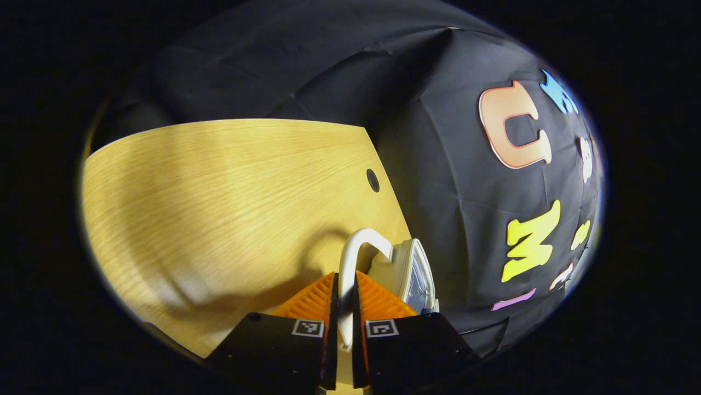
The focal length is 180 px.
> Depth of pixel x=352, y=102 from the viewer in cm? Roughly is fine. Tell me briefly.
39cm.
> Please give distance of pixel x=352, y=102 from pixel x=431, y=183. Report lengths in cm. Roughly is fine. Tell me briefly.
Best guess: 32cm.
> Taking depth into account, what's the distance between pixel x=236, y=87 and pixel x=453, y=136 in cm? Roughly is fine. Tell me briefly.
Just about 57cm.
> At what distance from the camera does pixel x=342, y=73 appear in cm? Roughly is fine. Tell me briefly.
Somewhere near 33cm.
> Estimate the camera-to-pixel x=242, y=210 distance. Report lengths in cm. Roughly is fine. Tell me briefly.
It's 10cm away.
